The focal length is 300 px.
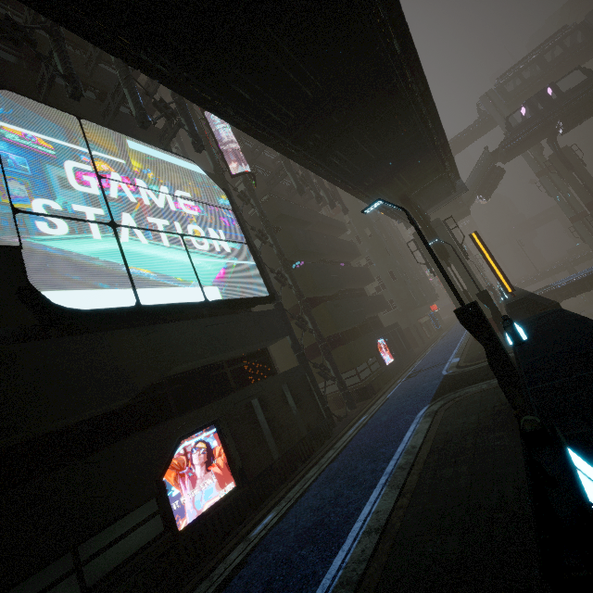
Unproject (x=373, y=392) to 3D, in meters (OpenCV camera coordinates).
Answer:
(4.76, 5.90, 18.23)

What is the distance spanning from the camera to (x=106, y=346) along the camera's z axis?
826 centimetres

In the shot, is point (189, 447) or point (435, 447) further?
point (189, 447)

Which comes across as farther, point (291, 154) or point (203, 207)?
point (203, 207)

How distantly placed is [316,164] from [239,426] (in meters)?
11.2

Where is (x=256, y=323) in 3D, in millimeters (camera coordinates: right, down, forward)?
(-1810, 1227, 13312)

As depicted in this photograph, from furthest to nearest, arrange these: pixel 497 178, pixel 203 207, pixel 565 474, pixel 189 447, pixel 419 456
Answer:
pixel 497 178 → pixel 203 207 → pixel 189 447 → pixel 419 456 → pixel 565 474

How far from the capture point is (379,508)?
20.9 ft

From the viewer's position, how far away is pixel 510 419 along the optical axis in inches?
298

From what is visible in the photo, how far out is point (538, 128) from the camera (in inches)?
1430

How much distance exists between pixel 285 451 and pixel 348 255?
807 inches

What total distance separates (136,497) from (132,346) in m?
3.85

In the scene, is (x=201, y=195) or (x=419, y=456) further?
(x=201, y=195)

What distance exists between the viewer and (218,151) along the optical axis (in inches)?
765

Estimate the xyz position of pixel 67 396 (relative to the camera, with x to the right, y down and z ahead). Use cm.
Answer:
(-548, 238, 709)

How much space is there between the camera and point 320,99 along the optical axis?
9969mm

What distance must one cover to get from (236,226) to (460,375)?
13100mm

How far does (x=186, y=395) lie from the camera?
35.3 ft

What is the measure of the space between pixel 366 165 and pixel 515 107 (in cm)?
5910

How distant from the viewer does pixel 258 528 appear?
7988mm

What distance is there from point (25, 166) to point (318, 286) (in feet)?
48.3

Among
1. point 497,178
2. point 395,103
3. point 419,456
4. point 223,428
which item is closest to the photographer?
point 419,456

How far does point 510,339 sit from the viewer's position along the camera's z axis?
566 centimetres
